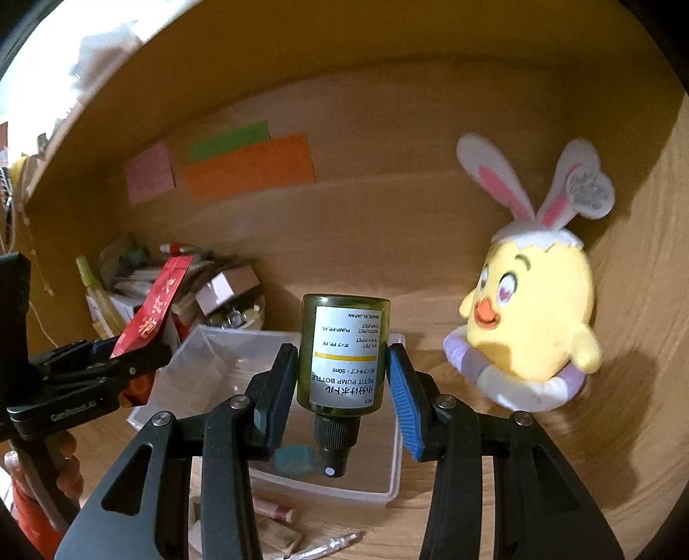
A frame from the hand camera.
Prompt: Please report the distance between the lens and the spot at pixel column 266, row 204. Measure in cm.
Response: 33.9 cm

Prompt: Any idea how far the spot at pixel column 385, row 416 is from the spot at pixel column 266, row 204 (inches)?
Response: 11.8 in

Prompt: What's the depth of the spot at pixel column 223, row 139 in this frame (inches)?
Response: 11.8 in

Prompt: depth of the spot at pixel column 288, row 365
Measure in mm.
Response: 103 mm

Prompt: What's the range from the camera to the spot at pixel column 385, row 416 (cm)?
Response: 25.9 cm

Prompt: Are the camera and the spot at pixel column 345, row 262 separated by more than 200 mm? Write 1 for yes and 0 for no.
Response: 1

